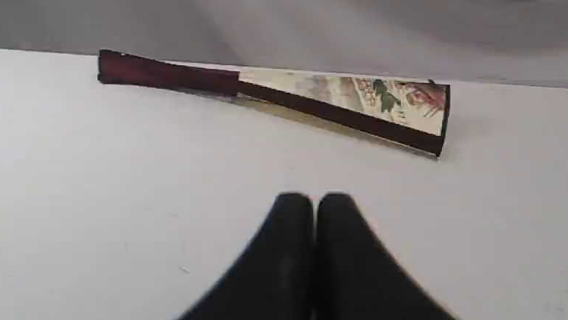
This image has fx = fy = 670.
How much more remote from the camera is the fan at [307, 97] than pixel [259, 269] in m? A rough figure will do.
0.51
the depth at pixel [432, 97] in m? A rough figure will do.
0.59
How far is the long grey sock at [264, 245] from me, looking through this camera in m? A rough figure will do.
Not in view
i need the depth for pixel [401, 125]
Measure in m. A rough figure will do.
0.58
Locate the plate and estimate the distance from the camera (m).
Not found
